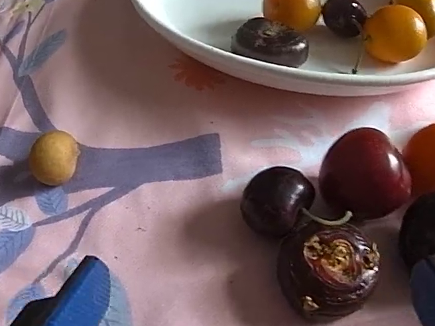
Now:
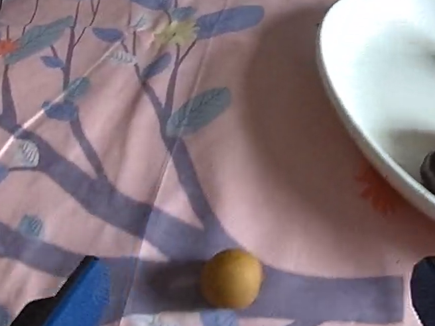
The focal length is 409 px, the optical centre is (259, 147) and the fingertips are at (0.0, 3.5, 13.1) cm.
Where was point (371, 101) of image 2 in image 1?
[188, 6]
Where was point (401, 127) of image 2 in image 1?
[219, 20]
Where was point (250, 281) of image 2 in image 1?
[62, 155]
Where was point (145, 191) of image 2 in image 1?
out of view
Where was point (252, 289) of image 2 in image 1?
[66, 162]
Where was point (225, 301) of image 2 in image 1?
[51, 179]
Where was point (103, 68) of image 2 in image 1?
out of view
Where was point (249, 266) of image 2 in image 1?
[60, 140]
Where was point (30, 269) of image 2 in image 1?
out of view
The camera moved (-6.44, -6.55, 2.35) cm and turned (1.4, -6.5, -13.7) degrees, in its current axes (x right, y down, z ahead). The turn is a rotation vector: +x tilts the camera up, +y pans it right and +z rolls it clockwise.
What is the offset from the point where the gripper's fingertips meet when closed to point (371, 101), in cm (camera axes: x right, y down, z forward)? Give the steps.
Match in image 1: (188, 6)
Lens distortion: small
With the camera's turn undone = (188, 6) rotated by (-1.4, 6.5, 13.7) degrees = (268, 11)
Disparity in x = 268 − 371 = -103 px
Pixels from centre = 268 − 259 = 9 px
Depth = (focal length × move right − pixels from centre × move ahead) / disparity = (409 × (-6.44) − 9 × 2.35) / (-103) = (-2633.96 − 21.15) / (-103) = -2655.11 / (-103) = 25.8 cm
Right of the camera ≈ 7.3 cm
Down from the camera ≈ -3.0 cm
Offset = (right, down, depth) − fingertips = (7.3, -3.0, 25.8) − (0.0, 3.5, 13.1) = (7.3, -6.5, 12.7) cm
Between the fingers? no
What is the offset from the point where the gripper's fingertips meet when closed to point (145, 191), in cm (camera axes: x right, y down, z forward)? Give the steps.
Match in image 1: out of view, so can't triangulate
Depth by eye ≈ 19.7 cm
Right of the camera = (x − centre x) × depth / focal length = (145 − 259) × 19.7 / 409 = -5.5 cm
Down from the camera = (y − centre y) × depth / focal length = (191 − 147) × 19.7 / 409 = 2.1 cm
Offset = (right, down, depth) − fingertips = (-5.5, 2.1, 19.7) − (0.0, 3.5, 13.1) = (-5.5, -1.4, 6.6) cm
Between the fingers? no
